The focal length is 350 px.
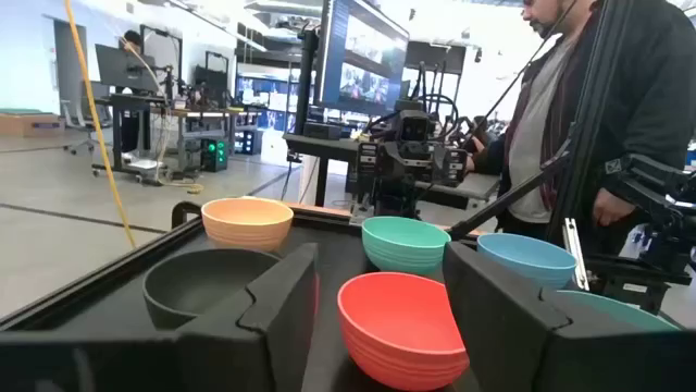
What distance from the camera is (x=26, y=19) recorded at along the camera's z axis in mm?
4980

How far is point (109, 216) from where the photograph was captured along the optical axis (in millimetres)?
3026

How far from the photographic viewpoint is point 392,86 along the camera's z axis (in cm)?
167.9

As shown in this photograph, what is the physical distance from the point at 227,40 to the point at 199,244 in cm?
589.3

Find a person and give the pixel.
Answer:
(659, 93)

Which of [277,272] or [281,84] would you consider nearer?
[277,272]

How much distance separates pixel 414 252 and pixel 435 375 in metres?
0.240

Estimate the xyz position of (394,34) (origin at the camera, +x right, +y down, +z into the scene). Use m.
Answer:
(0.198, -0.751, 1.596)

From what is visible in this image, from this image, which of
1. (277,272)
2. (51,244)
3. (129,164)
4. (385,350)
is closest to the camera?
(277,272)

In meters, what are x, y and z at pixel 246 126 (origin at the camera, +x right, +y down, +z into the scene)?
(-1.749, -1.211, 5.884)

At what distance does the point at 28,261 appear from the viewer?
2.161 m

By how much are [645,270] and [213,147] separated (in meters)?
5.087

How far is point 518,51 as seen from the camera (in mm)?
4915

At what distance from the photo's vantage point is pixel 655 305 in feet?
2.391

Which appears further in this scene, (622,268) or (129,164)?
(129,164)

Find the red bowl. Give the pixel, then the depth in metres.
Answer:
[402,326], 0.406 metres

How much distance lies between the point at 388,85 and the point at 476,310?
1673 mm

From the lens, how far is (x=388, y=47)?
1.580 metres

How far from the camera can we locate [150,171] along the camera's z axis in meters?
4.191
